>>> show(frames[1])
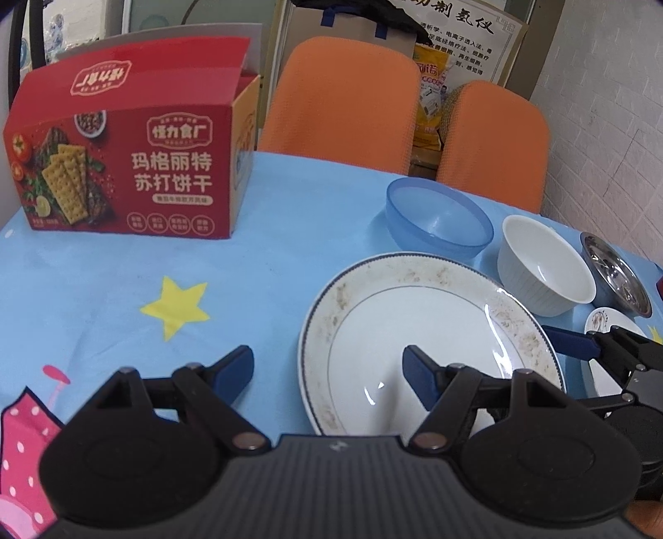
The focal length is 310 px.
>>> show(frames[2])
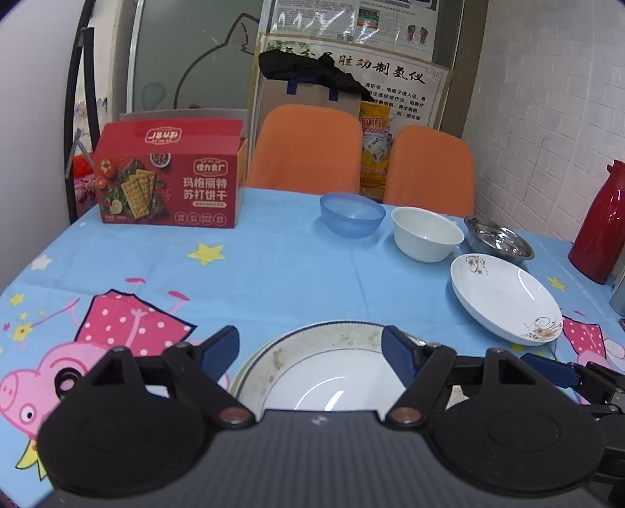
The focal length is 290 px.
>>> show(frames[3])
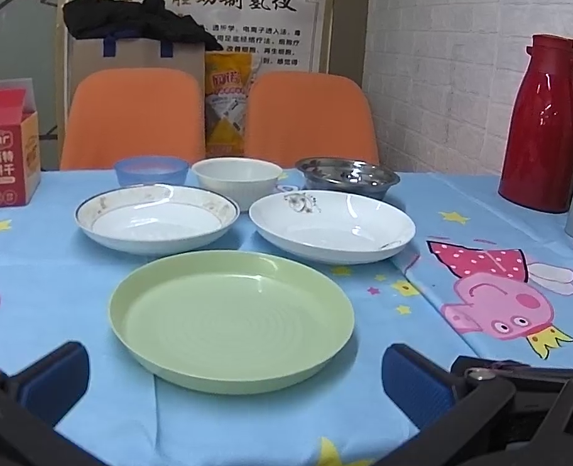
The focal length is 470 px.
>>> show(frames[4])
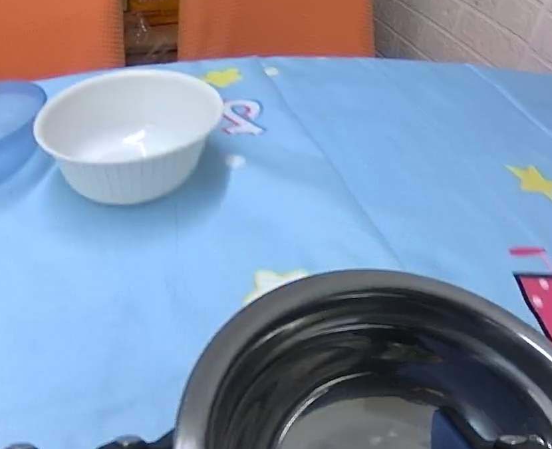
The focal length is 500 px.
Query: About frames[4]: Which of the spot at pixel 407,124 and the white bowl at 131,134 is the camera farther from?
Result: The spot at pixel 407,124
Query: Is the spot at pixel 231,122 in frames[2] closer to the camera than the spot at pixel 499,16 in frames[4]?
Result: Yes
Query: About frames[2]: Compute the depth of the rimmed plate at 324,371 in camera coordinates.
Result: 22.2 centimeters
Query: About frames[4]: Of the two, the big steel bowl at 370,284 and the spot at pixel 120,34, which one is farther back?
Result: The spot at pixel 120,34
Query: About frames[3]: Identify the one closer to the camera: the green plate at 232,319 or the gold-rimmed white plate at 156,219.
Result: The green plate
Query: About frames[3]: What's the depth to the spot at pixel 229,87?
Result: 150.9 centimeters
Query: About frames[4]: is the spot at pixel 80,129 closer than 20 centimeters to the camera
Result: No
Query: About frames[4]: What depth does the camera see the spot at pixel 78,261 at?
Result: 25.7 centimeters
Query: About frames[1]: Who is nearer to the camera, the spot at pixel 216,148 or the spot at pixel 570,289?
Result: The spot at pixel 216,148
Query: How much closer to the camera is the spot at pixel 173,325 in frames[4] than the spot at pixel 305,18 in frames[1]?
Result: 49.5 centimeters
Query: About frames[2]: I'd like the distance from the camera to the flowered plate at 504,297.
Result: 36.2 centimeters
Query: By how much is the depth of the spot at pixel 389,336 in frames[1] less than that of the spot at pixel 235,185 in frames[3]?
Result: 35.9 centimeters
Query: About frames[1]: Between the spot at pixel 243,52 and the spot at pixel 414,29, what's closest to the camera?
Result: The spot at pixel 243,52
